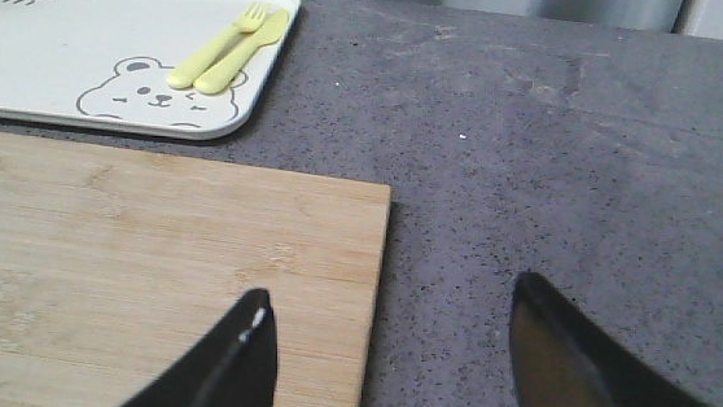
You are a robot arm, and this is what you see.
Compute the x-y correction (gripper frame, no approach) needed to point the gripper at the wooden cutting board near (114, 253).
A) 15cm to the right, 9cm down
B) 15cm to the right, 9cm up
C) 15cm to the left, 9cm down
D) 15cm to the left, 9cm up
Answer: C
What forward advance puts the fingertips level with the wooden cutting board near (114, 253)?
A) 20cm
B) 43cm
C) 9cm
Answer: A
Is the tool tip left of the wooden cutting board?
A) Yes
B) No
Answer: B
